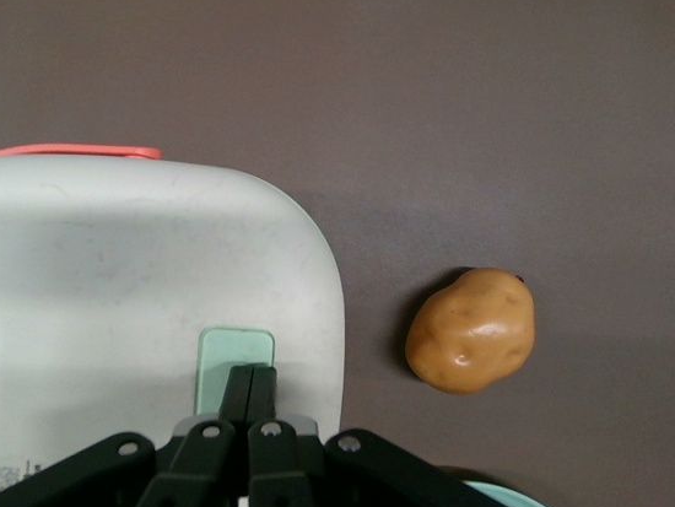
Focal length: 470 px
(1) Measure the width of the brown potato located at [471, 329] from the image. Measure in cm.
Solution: approximately 8.9cm
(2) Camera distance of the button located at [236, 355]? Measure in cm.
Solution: approximately 16.0cm
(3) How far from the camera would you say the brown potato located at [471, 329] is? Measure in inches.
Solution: approximately 11.4in
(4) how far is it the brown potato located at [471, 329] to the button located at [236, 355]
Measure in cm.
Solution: approximately 18.5cm
